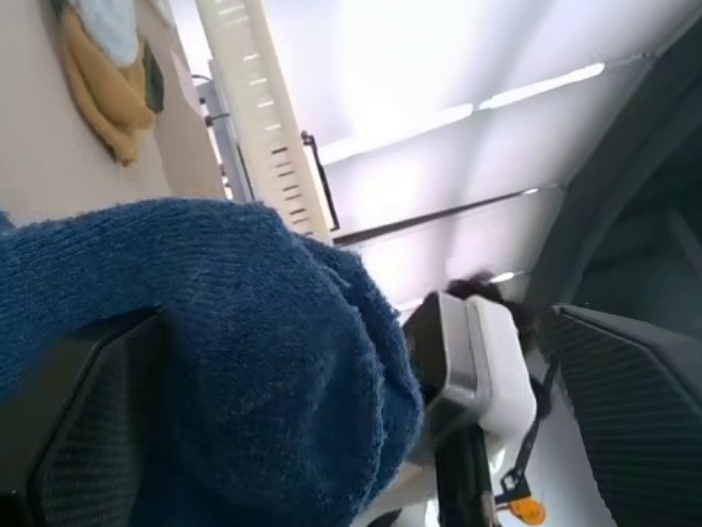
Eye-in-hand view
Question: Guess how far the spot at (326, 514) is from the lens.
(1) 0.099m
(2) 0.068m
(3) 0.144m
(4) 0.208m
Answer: (1)

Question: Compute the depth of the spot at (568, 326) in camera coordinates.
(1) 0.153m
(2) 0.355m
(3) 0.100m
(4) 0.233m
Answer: (3)

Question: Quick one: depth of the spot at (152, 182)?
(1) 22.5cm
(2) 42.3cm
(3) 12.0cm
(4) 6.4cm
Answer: (2)

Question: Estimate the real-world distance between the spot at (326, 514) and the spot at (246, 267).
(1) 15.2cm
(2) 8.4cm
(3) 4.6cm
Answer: (3)

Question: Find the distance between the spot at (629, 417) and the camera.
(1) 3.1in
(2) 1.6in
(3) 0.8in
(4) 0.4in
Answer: (1)

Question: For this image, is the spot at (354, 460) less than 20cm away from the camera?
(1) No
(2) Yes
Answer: (2)

